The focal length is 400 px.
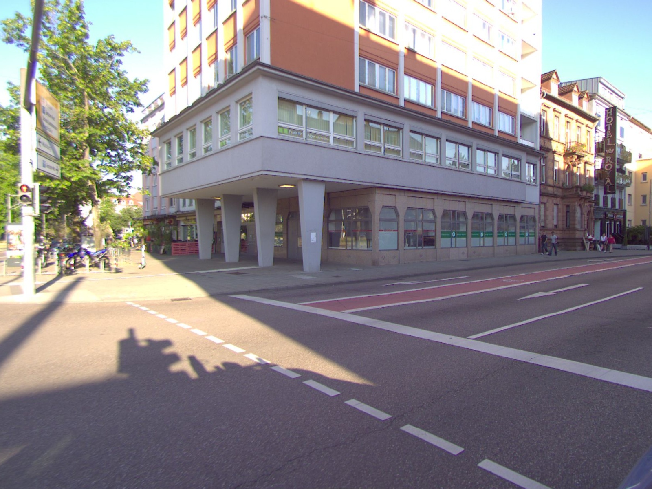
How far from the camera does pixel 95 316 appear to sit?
28.1 feet

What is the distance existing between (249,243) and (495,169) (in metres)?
19.1

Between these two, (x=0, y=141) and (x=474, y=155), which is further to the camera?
(x=474, y=155)

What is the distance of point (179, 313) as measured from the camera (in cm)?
882

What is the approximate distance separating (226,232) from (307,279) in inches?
430

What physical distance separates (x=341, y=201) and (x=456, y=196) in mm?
7689

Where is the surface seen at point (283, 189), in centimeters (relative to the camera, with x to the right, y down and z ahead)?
(-239, -297, 2263)

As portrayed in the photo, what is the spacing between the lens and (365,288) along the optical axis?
43.6 ft

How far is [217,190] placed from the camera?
2321 cm

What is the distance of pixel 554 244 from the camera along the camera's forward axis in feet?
101

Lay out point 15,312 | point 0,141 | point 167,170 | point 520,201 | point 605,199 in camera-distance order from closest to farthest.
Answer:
point 15,312
point 0,141
point 167,170
point 520,201
point 605,199

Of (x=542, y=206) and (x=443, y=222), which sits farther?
(x=542, y=206)

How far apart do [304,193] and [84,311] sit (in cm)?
1048

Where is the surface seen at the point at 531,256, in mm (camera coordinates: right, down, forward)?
(14128, 766, 27229)

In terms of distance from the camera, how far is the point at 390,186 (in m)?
21.6

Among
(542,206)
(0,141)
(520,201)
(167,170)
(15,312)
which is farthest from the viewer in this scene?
(542,206)

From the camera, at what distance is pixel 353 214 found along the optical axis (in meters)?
22.3

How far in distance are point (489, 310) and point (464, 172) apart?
18264 mm

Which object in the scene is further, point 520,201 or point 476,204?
point 520,201

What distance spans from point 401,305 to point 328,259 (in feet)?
47.2

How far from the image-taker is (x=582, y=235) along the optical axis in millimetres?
35304

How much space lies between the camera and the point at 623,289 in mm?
11381

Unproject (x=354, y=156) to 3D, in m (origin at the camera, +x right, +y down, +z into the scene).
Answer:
(1.36, -4.06, 19.27)
